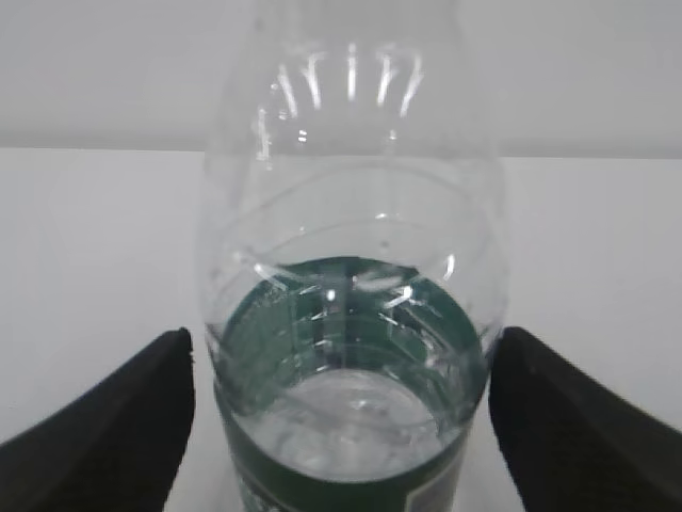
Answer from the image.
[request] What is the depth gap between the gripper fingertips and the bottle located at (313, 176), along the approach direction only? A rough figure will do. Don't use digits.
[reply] twenty-two centimetres
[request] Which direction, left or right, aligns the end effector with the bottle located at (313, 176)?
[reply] left
